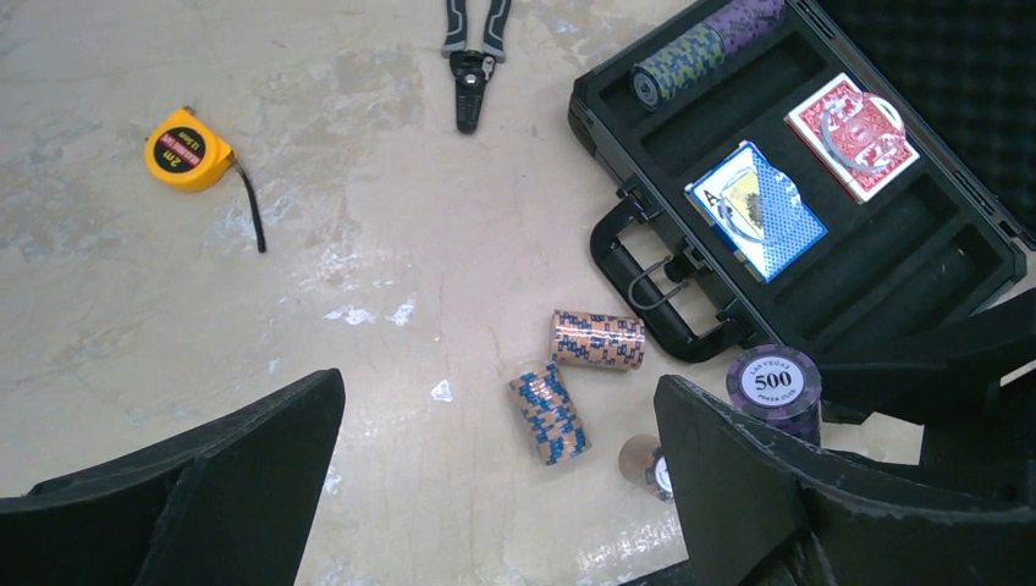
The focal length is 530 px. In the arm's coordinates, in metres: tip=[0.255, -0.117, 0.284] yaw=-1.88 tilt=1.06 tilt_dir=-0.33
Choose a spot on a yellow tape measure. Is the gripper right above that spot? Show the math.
Yellow tape measure: pixel (188, 158)
Spot straight below the gripper: (496, 404)
Error right in the image ≈ -0.250 m
Error up in the image ≈ 0.188 m
Image right, in the arm's axes = (cos(yaw), sin(yaw)) = (cos(-1.88), sin(-1.88)) = (-0.304, -0.953)
Image up, in the arm's axes = (-sin(yaw), cos(yaw)) = (0.953, -0.304)
Move = error right * image right + error up * image up = -0.250 * (-0.304, -0.953) + 0.188 * (0.953, -0.304) = (0.255, 0.181) m
Target = tip + move = (0.255, -0.117) + (0.255, 0.181) = (0.510, 0.064) m
Distance to move = sqrt(0.255^2 + 0.181^2) = 0.313 m
Lined up (within 0.02 m)? 0.313 >= 0.02, so no
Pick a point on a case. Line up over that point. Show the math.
Case: pixel (915, 259)
Spot straight below the gripper: (496, 404)
Error right in the image ≈ 0.321 m
Error up in the image ≈ 0.111 m
Image right, in the arm's axes = (cos(yaw), sin(yaw)) = (cos(-1.88), sin(-1.88)) = (-0.304, -0.953)
Image up, in the arm's axes = (-sin(yaw), cos(yaw)) = (0.953, -0.304)
Move = error right * image right + error up * image up = 0.321 * (-0.304, -0.953) + 0.111 * (0.953, -0.304) = (0.008, -0.340) m
Target = tip + move = (0.255, -0.117) + (0.008, -0.340) = (0.263, -0.457) m
Distance to move = sqrt(0.008^2 + (-0.340)^2) = 0.340 m
Lined up already (within 0.02 m)? 0.340 >= 0.02, so no
